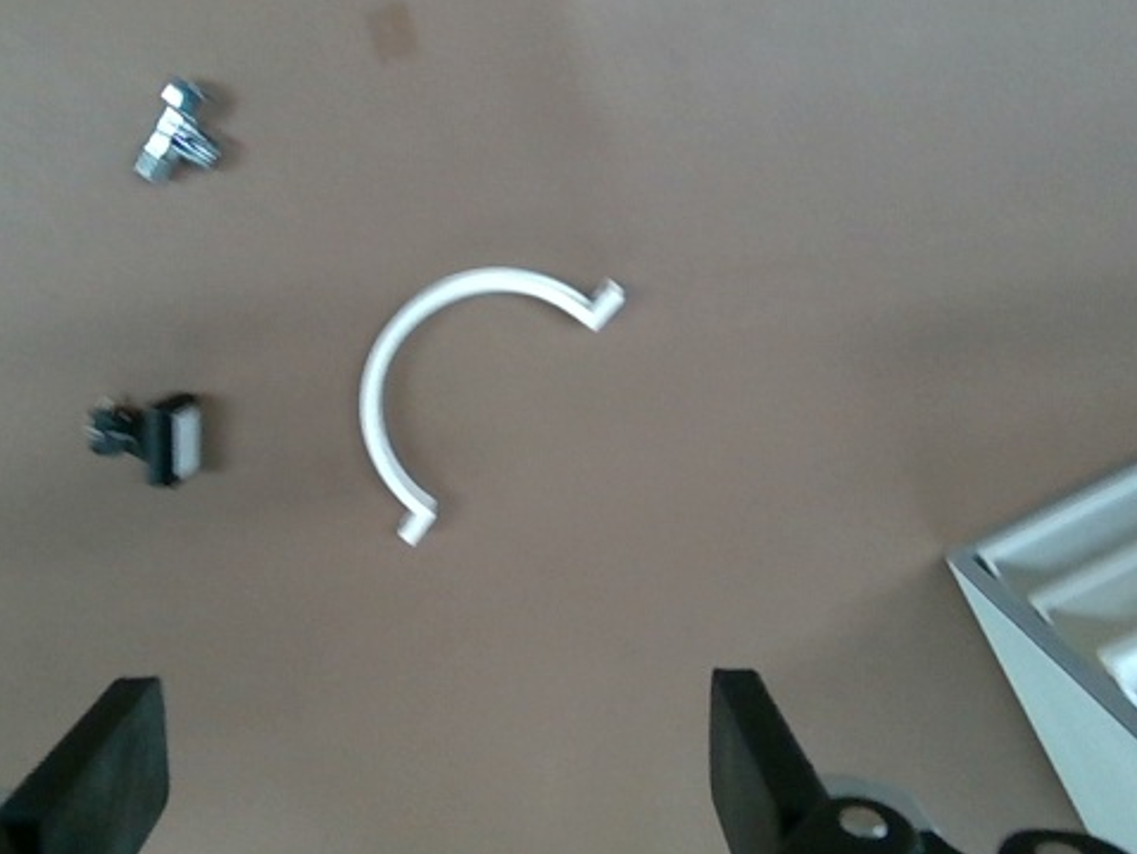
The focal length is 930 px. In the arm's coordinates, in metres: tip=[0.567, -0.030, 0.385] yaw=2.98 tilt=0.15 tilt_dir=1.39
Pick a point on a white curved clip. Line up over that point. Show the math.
White curved clip: pixel (495, 279)
Spot straight below the gripper: (482, 295)
Error right in the picture ≈ 0.008 m
Error up in the picture ≈ 0.007 m
Picture right, in the arm's axes = (cos(yaw), sin(yaw)) = (cos(2.98), sin(2.98)) = (-0.987, 0.161)
Picture up, in the arm's axes = (-sin(yaw), cos(yaw)) = (-0.161, -0.987)
Move = error right · picture right + error up · picture up = 0.008 · (-0.987, 0.161) + 0.007 · (-0.161, -0.987) = (-0.009, -0.006) m
Target = tip + move = (0.567, -0.030) + (-0.009, -0.006) = (0.558, -0.036) m
Length of the move = √((-0.009)² + (-0.006)²) = 0.011 m
Lined up before the move (within 0.02 m)? 0.011 < 0.02, so yes
